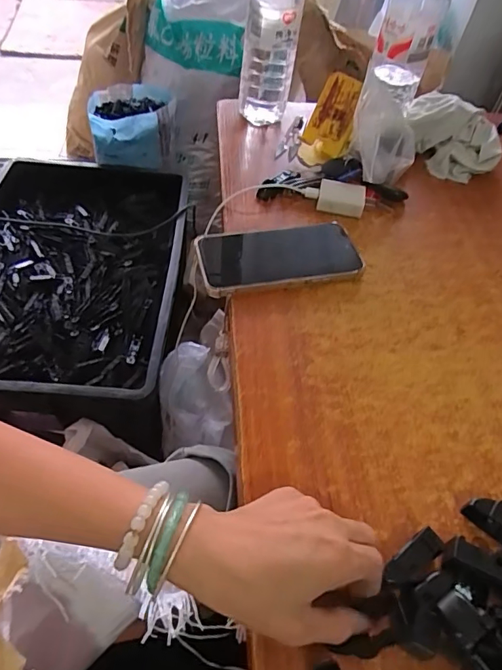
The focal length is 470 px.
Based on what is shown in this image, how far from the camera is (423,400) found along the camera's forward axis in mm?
414

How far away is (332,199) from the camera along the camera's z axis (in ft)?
1.82

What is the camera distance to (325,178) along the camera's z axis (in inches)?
22.10

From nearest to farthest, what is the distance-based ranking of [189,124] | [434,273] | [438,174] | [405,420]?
[405,420] → [434,273] → [438,174] → [189,124]

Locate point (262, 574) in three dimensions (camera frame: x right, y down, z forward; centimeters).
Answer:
(0.6, 12.4, 24.9)

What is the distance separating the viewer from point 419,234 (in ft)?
1.81

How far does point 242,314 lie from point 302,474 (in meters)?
0.16

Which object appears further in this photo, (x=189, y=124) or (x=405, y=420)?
(x=189, y=124)

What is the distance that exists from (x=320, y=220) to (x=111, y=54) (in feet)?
3.24

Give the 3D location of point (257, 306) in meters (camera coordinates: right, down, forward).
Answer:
(0.006, -0.028, 0.459)

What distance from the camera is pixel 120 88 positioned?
1074mm

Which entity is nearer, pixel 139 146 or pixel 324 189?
pixel 324 189

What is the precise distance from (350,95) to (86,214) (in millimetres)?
657

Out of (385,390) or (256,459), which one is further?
(385,390)

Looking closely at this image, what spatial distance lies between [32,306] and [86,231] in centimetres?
21.7

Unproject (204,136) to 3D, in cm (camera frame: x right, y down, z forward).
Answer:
(-12.0, -51.4, 120.5)

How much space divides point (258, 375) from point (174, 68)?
1.01 meters

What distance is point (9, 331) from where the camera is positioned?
0.81 m

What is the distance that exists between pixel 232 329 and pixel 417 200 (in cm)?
31.9

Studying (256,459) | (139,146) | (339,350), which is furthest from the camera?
(139,146)

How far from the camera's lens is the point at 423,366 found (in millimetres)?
436

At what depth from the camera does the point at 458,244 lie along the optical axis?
0.55 m

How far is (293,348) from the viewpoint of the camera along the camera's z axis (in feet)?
1.42
